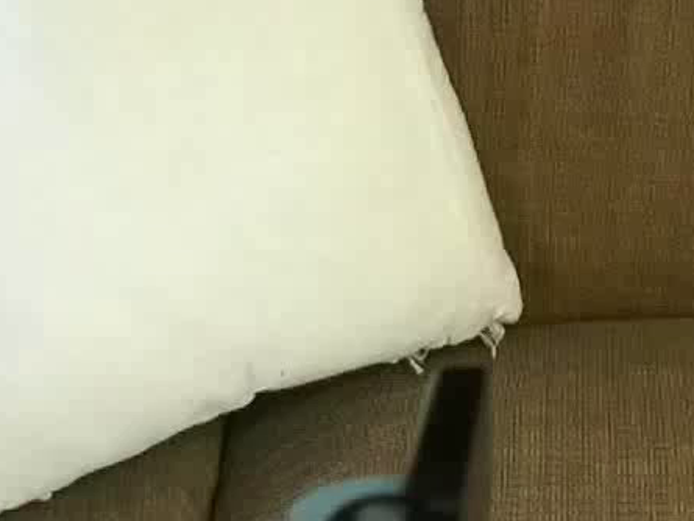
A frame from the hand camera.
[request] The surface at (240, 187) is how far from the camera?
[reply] 708 mm
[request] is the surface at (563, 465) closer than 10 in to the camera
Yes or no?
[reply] No
